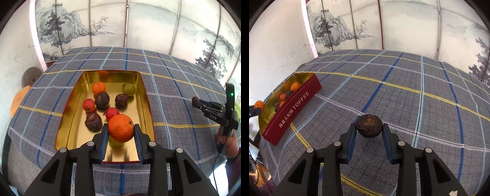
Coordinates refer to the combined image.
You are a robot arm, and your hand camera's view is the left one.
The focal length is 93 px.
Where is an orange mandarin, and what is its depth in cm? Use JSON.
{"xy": [121, 127], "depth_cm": 9.8}
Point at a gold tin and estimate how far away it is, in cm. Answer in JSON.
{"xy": [72, 99], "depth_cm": 20.2}
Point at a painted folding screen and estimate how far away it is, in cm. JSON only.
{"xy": [135, 22], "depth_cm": 61.7}
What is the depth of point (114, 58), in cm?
43.4
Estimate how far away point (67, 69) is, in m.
0.362
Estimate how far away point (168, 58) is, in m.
0.504
